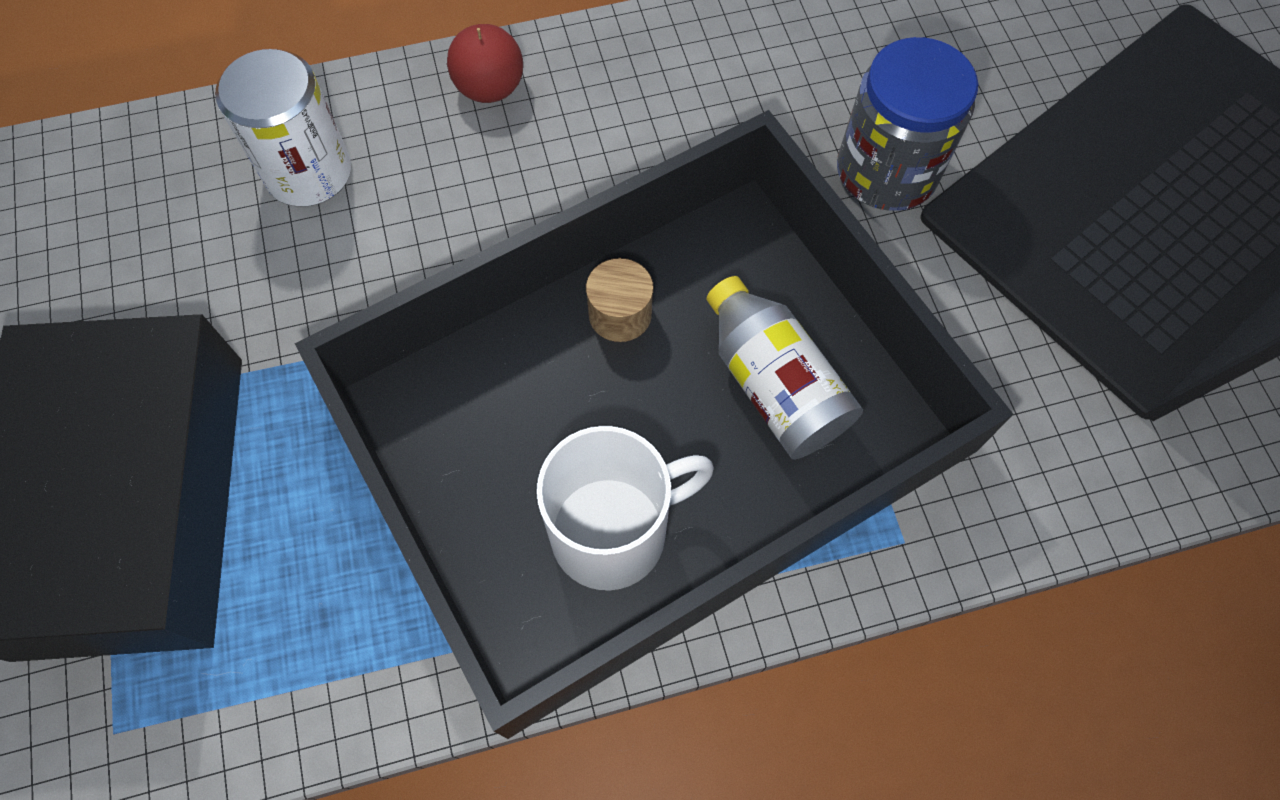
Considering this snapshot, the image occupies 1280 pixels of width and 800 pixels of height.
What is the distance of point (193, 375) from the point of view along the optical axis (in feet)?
2.174

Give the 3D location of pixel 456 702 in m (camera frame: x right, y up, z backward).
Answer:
(-0.125, -0.205, -0.655)

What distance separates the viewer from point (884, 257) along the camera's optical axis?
70.6 centimetres

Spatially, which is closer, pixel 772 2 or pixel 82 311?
pixel 82 311

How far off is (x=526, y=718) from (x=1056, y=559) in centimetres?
39.2

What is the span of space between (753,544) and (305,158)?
455 millimetres

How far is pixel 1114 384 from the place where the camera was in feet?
2.426

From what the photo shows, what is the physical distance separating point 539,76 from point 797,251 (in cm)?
28.5

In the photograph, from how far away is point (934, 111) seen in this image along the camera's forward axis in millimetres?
708

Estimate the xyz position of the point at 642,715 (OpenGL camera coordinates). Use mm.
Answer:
(3, -434, -1329)

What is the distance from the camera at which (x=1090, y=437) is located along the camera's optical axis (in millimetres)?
734

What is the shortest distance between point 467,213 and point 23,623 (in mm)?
432

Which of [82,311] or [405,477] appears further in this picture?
[82,311]

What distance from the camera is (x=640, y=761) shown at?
1.306 m

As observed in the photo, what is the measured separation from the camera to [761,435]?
0.729 m

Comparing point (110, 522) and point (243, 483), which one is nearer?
point (110, 522)

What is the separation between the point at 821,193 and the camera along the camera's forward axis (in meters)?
0.728

